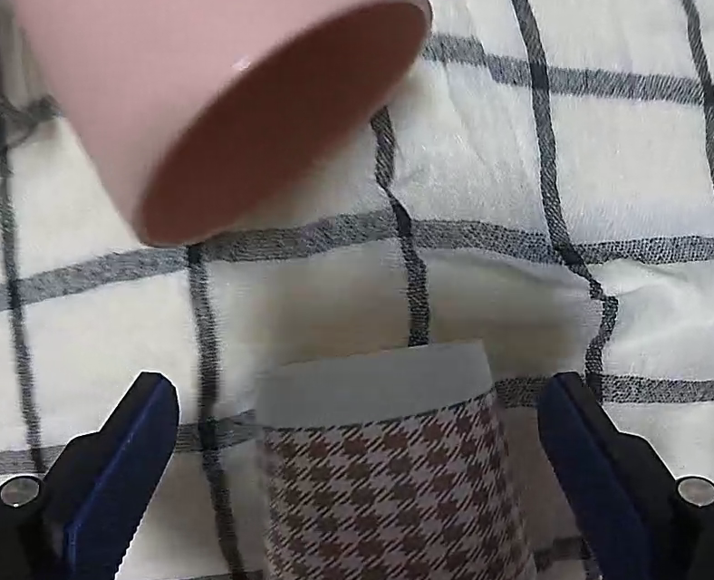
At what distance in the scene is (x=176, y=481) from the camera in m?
0.151

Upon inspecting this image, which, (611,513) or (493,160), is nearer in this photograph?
(611,513)

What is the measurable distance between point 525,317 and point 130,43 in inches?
4.56

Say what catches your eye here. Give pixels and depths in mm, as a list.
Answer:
- pink cup [193, 18]: 73 mm
- checked cloth [682, 127]: 142 mm
- houndstooth paper cup [406, 562]: 91 mm

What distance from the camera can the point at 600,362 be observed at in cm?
14.6

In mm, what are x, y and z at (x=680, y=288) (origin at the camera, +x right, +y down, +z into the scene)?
(95, 2, 145)

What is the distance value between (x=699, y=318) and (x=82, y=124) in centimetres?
16.8

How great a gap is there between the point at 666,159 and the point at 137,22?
0.143 metres

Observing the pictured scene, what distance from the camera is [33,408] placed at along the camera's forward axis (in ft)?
0.492

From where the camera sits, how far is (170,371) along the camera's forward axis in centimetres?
14.9

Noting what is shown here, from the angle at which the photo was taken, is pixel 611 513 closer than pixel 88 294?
Yes

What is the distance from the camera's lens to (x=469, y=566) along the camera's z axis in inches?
3.66

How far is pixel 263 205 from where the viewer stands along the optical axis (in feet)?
0.474

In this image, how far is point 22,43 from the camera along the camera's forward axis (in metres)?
0.140

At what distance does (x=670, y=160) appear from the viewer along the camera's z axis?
5.62 inches

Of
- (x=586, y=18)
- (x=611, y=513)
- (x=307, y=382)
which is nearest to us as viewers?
(x=611, y=513)

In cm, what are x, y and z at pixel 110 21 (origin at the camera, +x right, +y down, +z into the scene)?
(-4.1, -4.3, 7.7)

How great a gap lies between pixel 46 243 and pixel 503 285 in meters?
0.131
